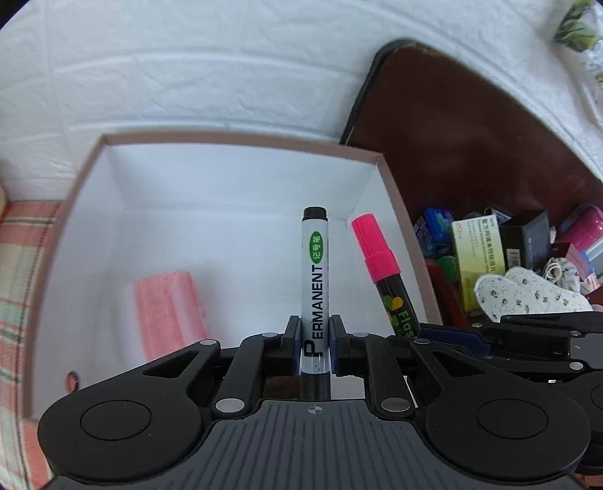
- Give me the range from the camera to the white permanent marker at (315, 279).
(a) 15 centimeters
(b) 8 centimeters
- (a) 15 centimeters
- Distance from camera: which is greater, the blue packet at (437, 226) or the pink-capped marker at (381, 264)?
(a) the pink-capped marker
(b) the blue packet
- (b) the blue packet
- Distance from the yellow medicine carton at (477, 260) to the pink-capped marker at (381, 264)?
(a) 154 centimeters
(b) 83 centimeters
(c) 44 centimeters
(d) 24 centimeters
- (d) 24 centimeters
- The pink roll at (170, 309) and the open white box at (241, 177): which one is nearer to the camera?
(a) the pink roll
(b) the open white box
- (a) the pink roll
